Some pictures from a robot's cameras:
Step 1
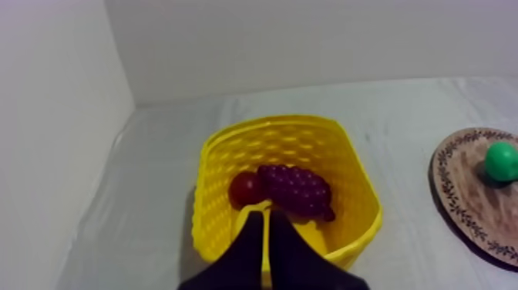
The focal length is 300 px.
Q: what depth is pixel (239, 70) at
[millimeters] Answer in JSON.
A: {"value_mm": 663}
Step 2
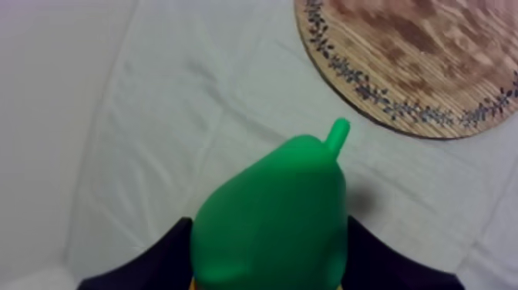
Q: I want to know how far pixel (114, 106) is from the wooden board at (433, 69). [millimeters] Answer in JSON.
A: {"value_mm": 477}
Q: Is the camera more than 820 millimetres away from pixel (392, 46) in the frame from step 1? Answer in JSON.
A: {"value": false}
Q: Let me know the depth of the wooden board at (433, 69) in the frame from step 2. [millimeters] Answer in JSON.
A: {"value_mm": 290}
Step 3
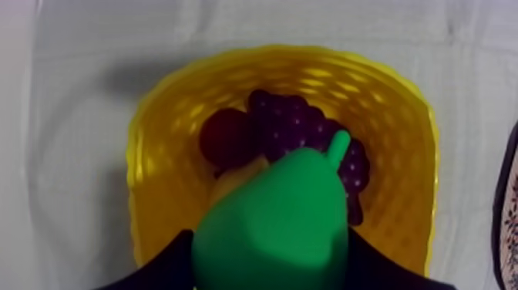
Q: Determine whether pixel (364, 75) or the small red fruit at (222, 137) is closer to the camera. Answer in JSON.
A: {"value": "pixel (364, 75)"}
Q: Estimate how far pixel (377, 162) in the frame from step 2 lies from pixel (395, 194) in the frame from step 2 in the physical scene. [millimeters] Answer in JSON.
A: {"value_mm": 45}
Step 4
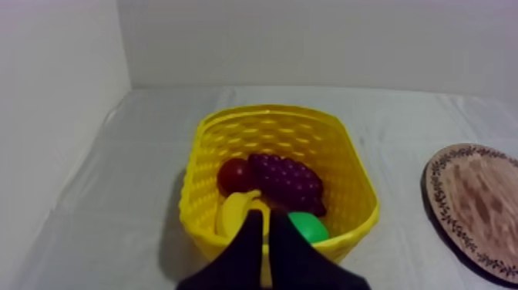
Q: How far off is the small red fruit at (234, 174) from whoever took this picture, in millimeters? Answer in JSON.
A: {"value_mm": 392}
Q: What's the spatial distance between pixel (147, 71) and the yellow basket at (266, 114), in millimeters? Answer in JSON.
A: {"value_mm": 412}
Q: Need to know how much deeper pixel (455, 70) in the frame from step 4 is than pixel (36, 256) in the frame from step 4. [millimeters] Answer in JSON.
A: {"value_mm": 309}
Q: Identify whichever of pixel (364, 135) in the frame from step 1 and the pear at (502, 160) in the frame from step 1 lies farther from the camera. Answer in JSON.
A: {"value": "pixel (364, 135) in the frame from step 1"}
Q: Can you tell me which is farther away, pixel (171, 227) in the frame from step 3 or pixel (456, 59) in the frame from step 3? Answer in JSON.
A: {"value": "pixel (456, 59) in the frame from step 3"}
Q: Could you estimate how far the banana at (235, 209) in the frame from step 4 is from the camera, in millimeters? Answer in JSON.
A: {"value_mm": 353}
